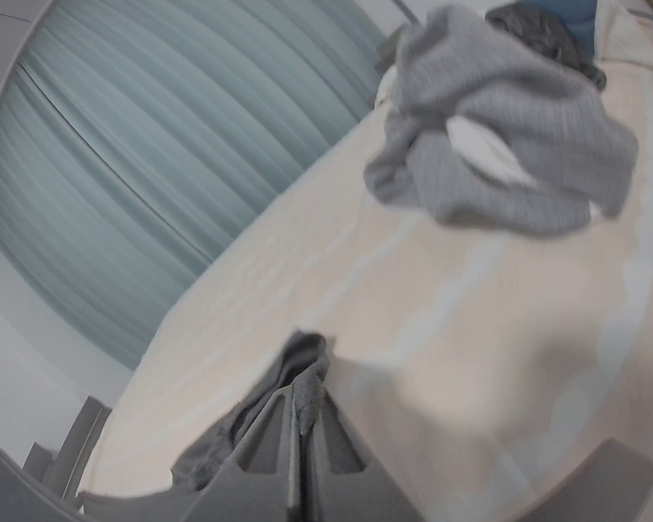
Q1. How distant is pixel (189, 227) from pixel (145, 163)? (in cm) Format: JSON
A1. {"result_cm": 46.9}

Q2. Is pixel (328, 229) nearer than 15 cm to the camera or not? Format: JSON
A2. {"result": false}

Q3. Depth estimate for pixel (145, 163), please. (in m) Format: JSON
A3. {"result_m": 0.961}

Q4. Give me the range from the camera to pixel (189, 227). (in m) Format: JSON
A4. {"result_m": 1.169}

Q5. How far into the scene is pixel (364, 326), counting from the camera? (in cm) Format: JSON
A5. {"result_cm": 13.3}

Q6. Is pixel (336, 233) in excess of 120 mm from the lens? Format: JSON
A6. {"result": true}

